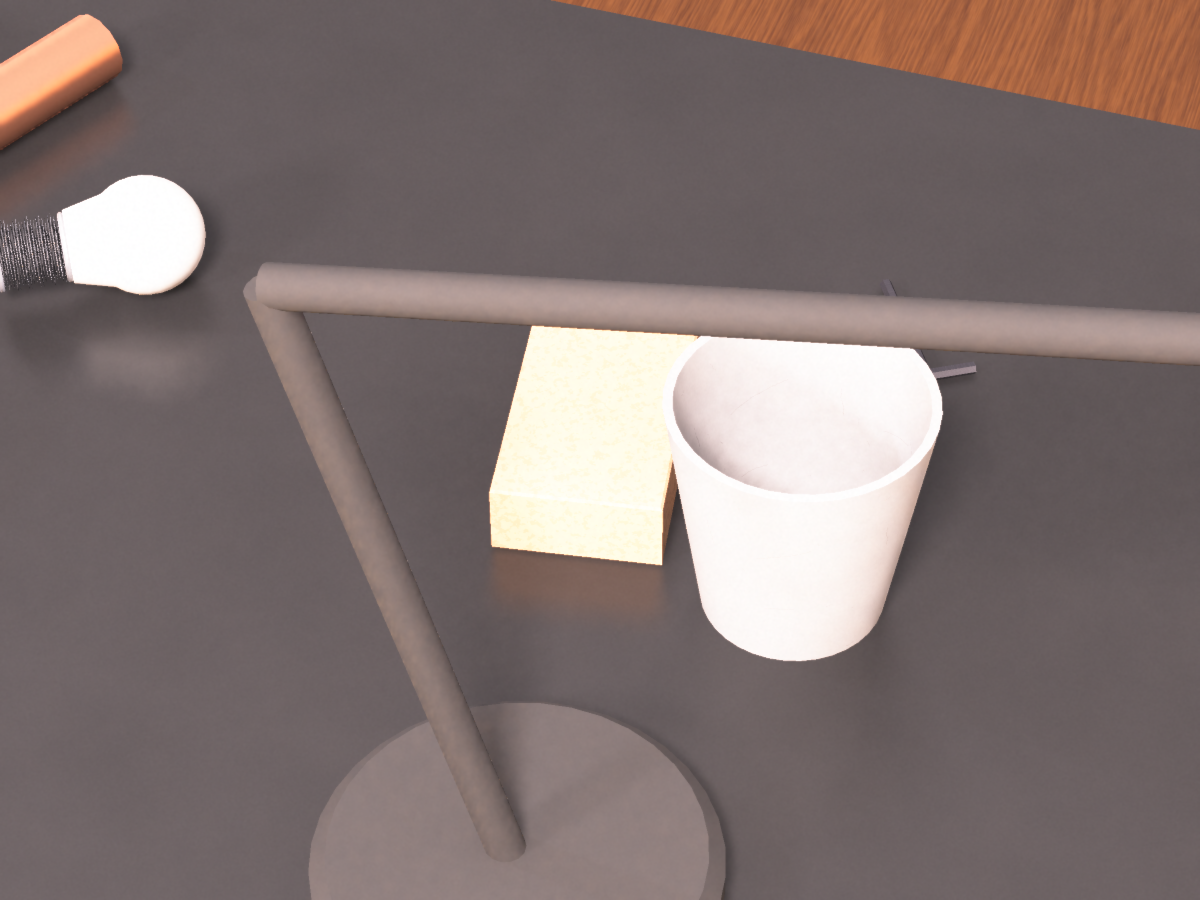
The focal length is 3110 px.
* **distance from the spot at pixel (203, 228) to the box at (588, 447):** 17.8 centimetres
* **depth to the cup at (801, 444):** 100.0 centimetres
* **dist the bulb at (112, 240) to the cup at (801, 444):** 25.8 centimetres
